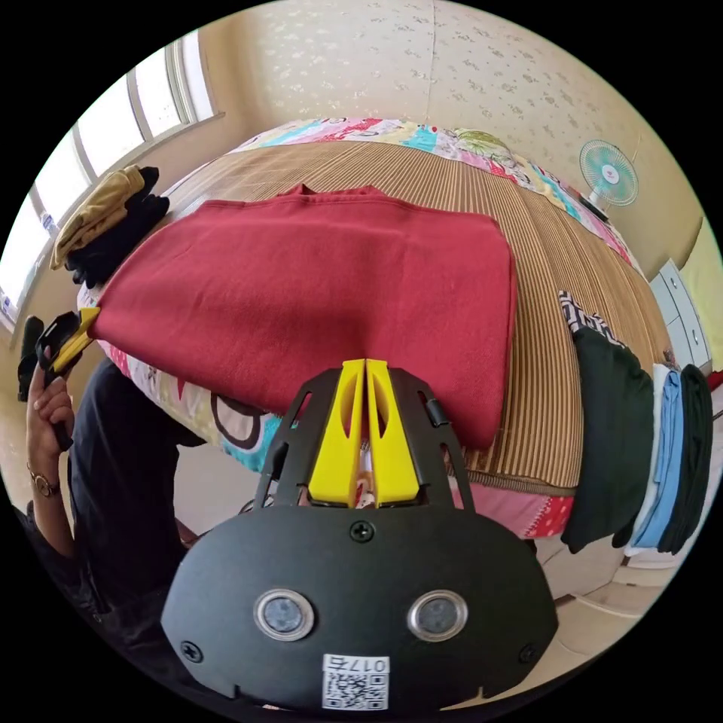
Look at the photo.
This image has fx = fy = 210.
Is the point at (324,350) further back in the scene than the point at (391,456)? yes
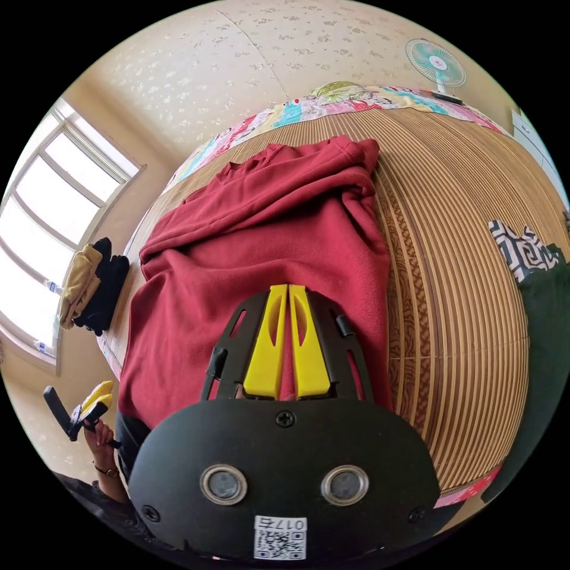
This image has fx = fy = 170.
Is the point at (382,221) further back in the scene than the point at (421,319)? yes
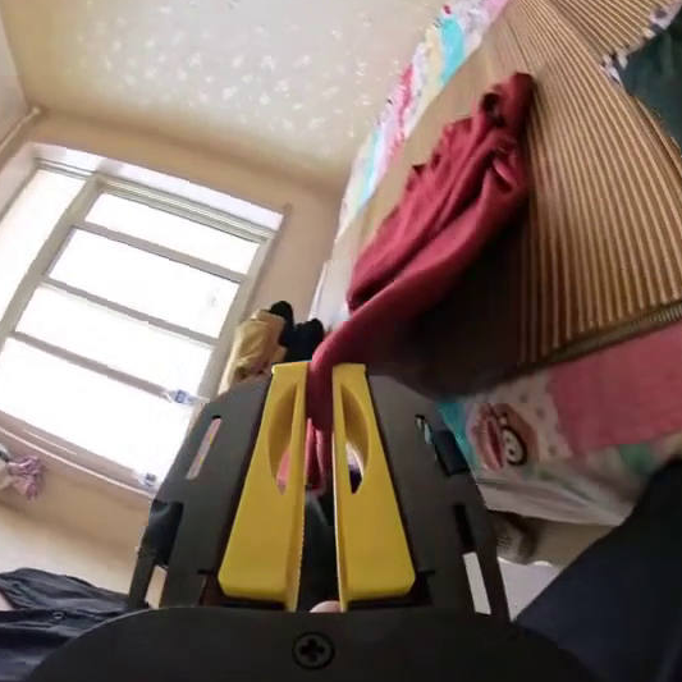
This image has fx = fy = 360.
Is the point at (227,288) further back in the scene than the point at (76,534)? yes
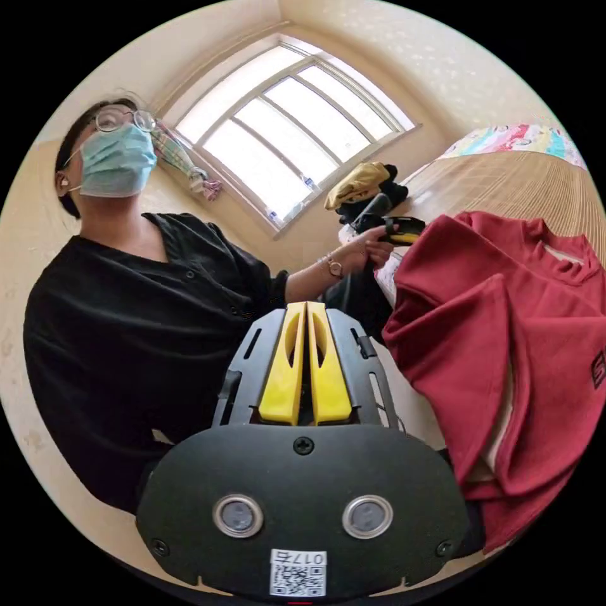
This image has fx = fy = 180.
Is the point at (291,388) further back in the scene than the point at (379,258)? no
